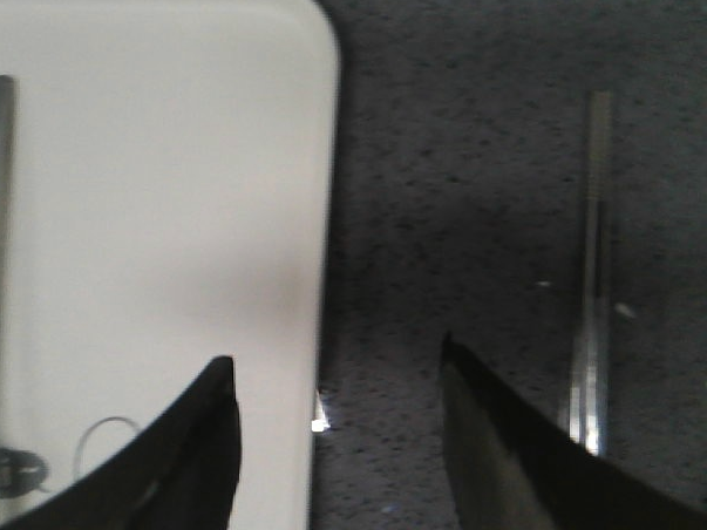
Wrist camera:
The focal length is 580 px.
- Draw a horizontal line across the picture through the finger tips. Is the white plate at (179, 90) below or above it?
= above
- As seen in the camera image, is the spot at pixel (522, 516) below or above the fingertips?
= below
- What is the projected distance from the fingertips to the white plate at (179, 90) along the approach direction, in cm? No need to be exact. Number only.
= 12
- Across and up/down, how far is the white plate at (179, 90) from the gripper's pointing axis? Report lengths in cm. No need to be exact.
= left: 6, up: 5
